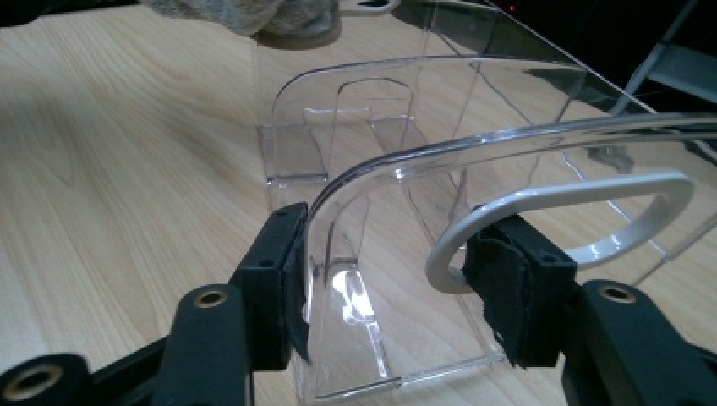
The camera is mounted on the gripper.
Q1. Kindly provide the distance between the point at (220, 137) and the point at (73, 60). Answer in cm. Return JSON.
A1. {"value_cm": 20.5}

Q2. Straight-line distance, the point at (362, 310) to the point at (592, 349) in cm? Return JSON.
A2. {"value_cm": 15.5}

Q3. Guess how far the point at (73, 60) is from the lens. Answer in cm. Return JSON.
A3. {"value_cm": 36.7}

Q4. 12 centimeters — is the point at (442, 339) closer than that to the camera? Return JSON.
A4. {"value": false}

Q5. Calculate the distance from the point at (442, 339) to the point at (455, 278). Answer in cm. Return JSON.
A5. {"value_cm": 11.3}

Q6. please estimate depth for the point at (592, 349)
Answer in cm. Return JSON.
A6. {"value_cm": 6.1}

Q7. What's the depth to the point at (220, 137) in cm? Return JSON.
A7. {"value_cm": 30.4}

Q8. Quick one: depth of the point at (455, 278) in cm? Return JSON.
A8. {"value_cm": 10.1}

